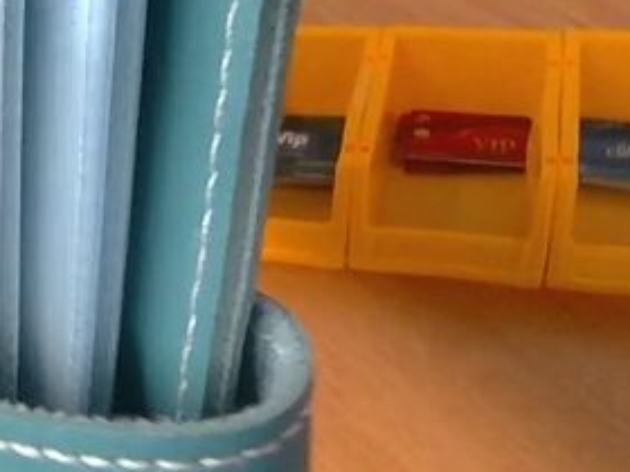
Is the spot at <167, 315> less than 6.6 in out from the lens?
Yes

Need depth of the spot at <289, 169> from the camera.
Approx. 25.4 in

Work out how far the spot at <408, 88> is from the camera's viewpoint.
Approx. 26.6 in

How far does the spot at <556, 212> lie from the point of view of this shot?
Approx. 21.6 in

Tell me how far into the scene the spot at <538, 270> sits, measured from the camera.
Approx. 22.0 in

Which of the spot at <273, 257> and the spot at <455, 3> is the camera farther from?
The spot at <455, 3>

distance the spot at <289, 169> and the spot at <167, 315>
Approx. 22.6 in

